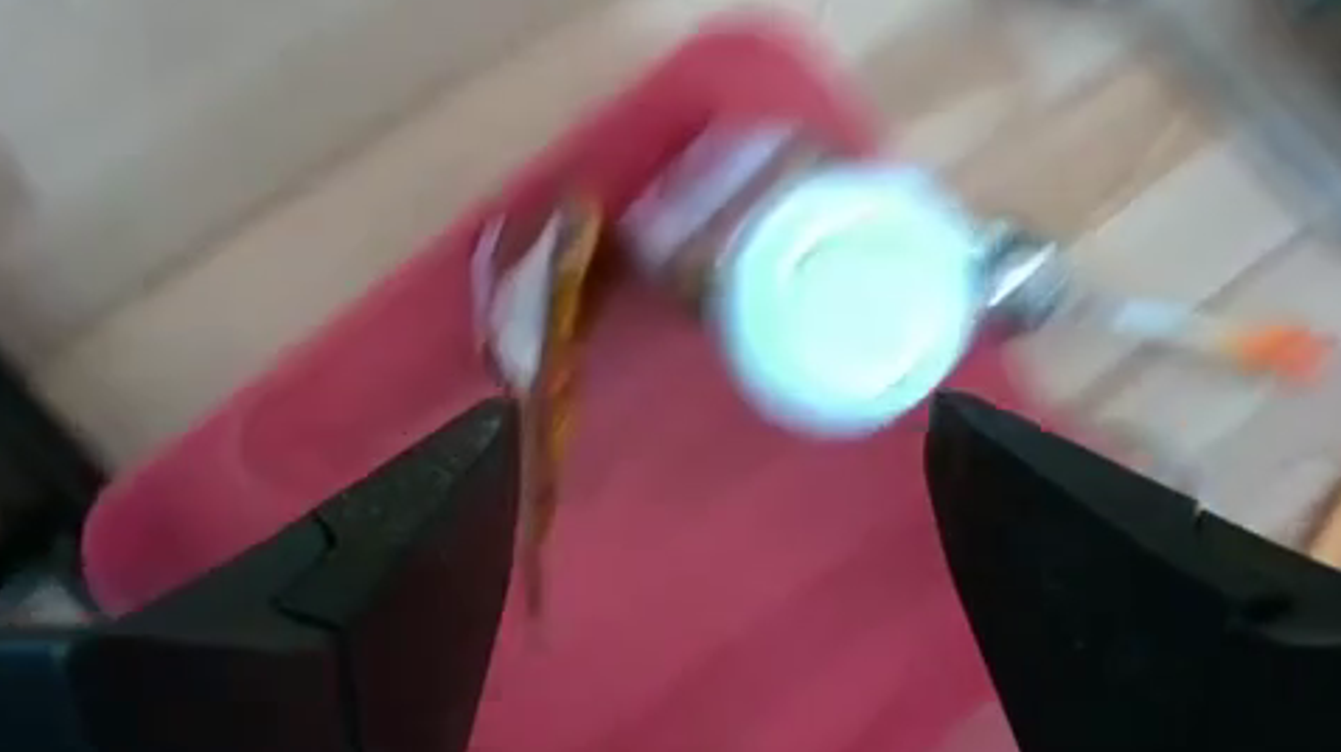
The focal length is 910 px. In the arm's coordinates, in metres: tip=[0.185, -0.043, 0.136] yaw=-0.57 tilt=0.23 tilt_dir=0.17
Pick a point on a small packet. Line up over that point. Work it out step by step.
Small packet: at (534, 310)
Going straight down, the gripper lands at: (590, 239)
Offset right in the picture ≈ -0.017 m
Offset up in the picture ≈ -0.014 m
Picture right, in the arm's axes = (cos(yaw), sin(yaw)) = (cos(-0.57), sin(-0.57)) = (0.842, -0.540)
Picture up, in the arm's axes = (-sin(yaw), cos(yaw)) = (0.540, 0.842)
Move = offset right × picture right + offset up × picture up = -0.017 × (0.842, -0.540) + (-0.014) × (0.540, 0.842) = (-0.022, -0.003) m
Goal = tip + move = (0.185, -0.043) + (-0.022, -0.003) = (0.163, -0.046) m
Length of the move = √((-0.022)² + (-0.003)²) = 0.022 m
Lined up already (within 0.02 m)? 0.022 ≥ 0.02, so no
